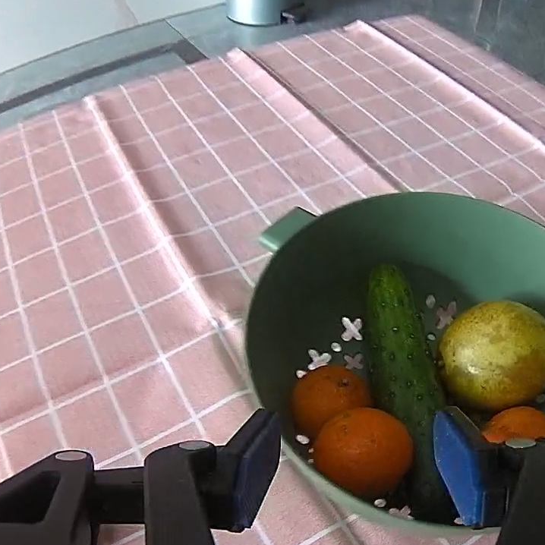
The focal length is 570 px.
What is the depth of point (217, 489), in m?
0.099
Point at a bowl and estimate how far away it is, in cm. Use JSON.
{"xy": [464, 253], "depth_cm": 34.7}
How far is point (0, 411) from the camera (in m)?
0.294
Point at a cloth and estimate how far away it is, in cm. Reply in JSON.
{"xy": [51, 288], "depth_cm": 36.2}
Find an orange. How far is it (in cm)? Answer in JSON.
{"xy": [363, 448], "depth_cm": 24.4}
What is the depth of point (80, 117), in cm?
50.2
